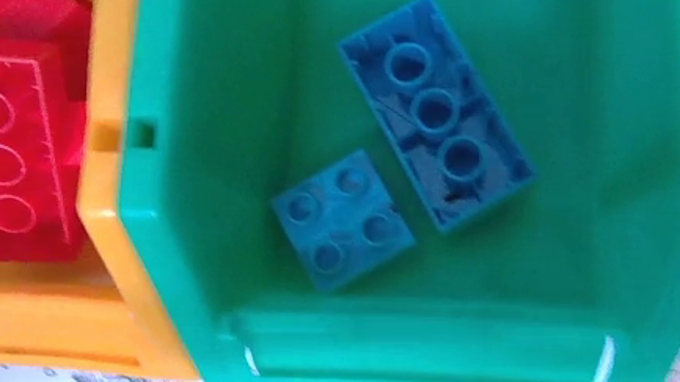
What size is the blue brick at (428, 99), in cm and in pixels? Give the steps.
Real size ≈ 6.4 cm
Opposite edges: (382, 19), (489, 204)
Size in pixels = √((489 - 382)² + (204 - 19)²) = 214 px
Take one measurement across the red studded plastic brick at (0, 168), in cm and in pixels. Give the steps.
Real size ≈ 6.4 cm
Opposite edges: (0, 43), (0, 260)
Size in pixels = 260 - 43 = 217 px
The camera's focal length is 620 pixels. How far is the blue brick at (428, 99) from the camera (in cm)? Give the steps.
Depth = focal length · real size / size in pixels = 620 · 6.4 / 214 = 18.5 cm
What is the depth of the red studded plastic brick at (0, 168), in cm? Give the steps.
Depth = focal length · real size / size in pixels = 620 · 6.4 / 217 = 18.3 cm
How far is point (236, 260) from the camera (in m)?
0.16
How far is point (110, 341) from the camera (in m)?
0.17
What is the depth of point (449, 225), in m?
0.17
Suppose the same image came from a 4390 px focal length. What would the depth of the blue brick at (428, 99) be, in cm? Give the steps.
Depth = focal length · real size / size in pixels = 4390 · 6.4 / 214 = 131.3 cm
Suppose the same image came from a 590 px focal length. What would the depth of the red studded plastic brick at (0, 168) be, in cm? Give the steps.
Depth = focal length · real size / size in pixels = 590 · 6.4 / 217 = 17.4 cm
